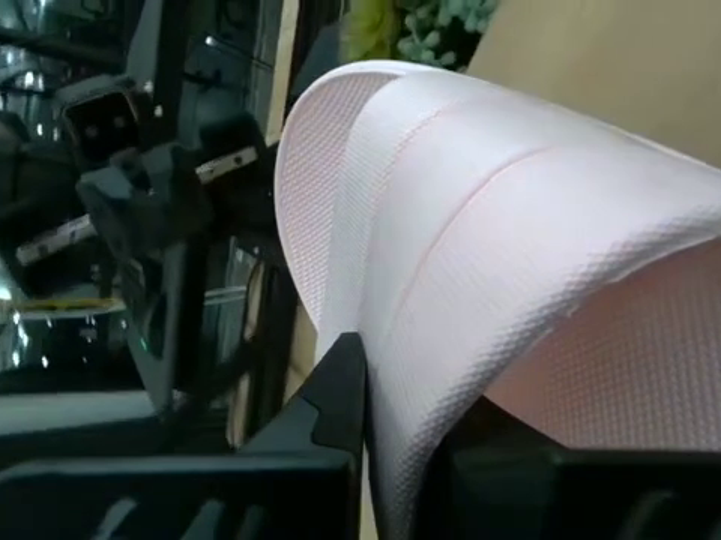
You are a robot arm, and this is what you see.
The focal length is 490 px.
**Which one is closer up, point x=691, y=99 or point x=280, y=447?**
Point x=280, y=447

**delta depth point x=269, y=372 vs point x=162, y=179?**
0.246 m

**What's the depth to point x=601, y=431?**
0.123 m

**I need to know: is point x=416, y=393 nearer the camera than point x=214, y=372 is? Answer yes or no.**
Yes

